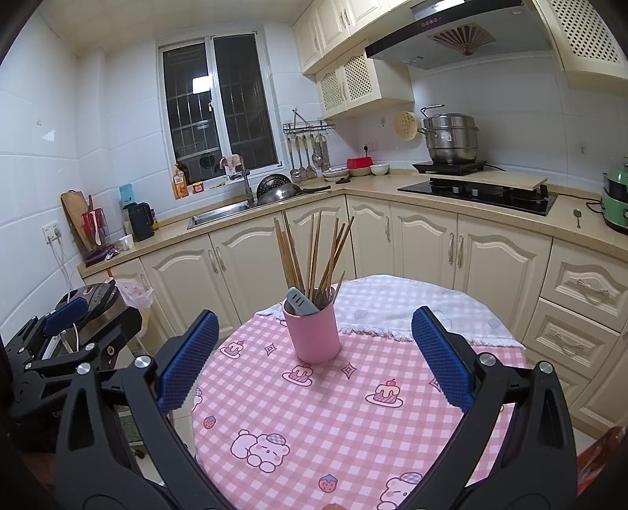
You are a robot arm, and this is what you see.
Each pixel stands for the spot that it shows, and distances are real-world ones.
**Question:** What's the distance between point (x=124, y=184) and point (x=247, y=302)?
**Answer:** 124 centimeters

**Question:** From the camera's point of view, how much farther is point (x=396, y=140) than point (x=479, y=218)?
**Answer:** 92 centimeters

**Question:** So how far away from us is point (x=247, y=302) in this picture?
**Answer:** 140 centimeters

